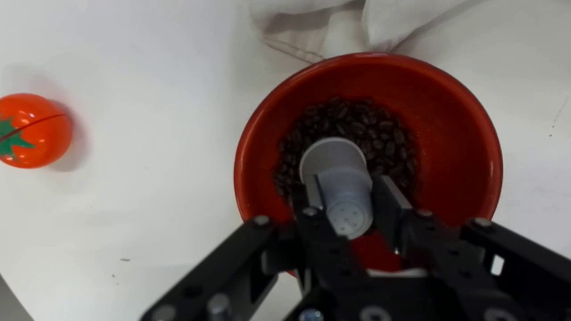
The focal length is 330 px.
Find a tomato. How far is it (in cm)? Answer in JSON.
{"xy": [35, 131], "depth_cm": 24.2}
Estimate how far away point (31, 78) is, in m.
0.272
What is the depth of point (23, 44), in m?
0.264
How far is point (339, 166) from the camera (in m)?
0.175
